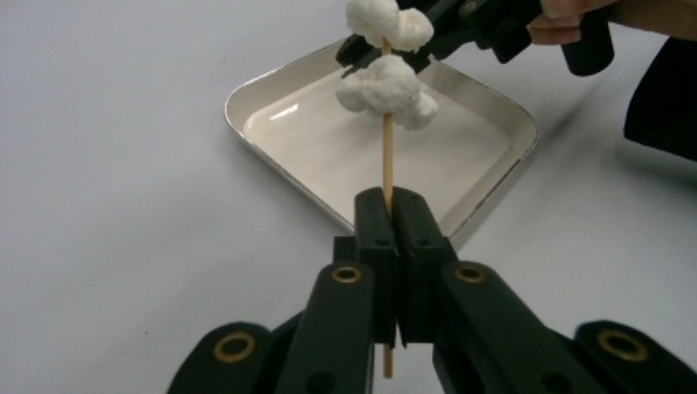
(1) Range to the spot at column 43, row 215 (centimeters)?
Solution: 16.9 cm.
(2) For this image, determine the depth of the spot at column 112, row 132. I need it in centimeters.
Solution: 20.7 cm.
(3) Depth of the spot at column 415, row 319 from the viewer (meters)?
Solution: 0.075 m.
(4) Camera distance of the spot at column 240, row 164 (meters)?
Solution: 0.201 m.
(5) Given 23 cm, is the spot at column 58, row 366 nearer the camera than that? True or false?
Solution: True.
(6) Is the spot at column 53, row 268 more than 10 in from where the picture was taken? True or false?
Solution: False.
